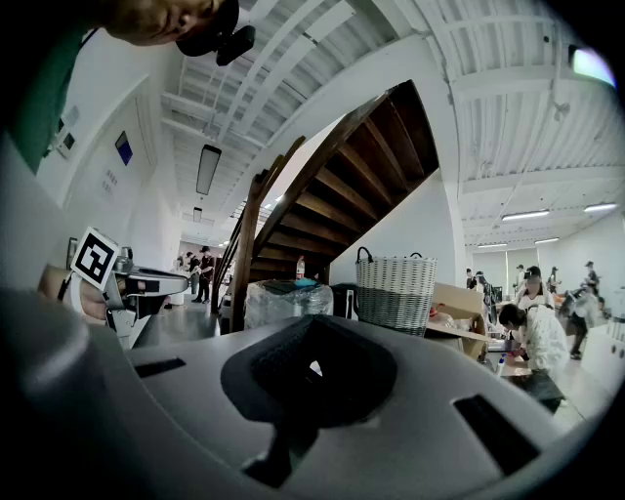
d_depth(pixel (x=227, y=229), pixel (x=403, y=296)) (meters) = 4.39
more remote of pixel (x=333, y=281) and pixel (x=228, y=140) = pixel (x=333, y=281)
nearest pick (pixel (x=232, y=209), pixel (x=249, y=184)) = pixel (x=249, y=184)
